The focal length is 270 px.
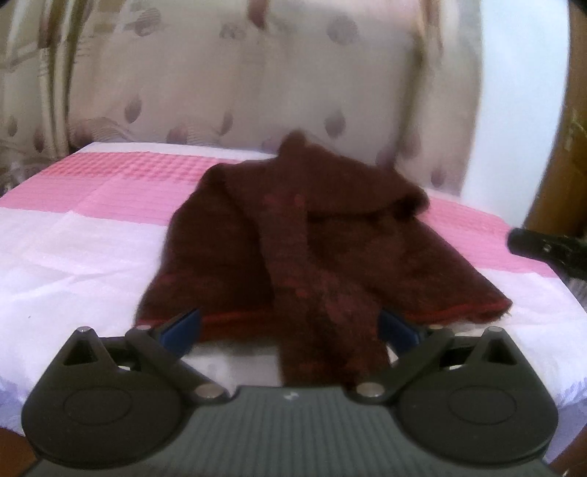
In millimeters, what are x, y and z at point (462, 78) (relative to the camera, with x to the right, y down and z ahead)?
(417, -413, 493)

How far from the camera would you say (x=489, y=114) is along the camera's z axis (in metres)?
0.550

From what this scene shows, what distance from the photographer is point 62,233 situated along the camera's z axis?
27.9 centimetres

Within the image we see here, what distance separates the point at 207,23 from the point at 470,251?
2.432 ft

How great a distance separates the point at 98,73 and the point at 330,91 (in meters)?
0.583

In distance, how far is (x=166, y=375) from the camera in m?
0.064

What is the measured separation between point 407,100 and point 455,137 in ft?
0.544

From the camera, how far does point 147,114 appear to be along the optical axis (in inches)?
21.85

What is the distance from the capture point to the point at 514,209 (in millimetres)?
710

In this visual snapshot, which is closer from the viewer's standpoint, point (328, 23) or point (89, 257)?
point (89, 257)

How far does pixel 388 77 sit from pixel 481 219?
462mm

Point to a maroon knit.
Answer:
(294, 239)

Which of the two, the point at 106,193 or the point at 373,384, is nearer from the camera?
the point at 373,384

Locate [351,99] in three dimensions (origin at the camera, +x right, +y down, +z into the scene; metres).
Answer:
(0.131, -0.335, 0.559)

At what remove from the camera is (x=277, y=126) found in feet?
1.948

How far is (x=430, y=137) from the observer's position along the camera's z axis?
57.5cm

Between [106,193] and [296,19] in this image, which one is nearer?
[106,193]

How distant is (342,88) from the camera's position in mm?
546
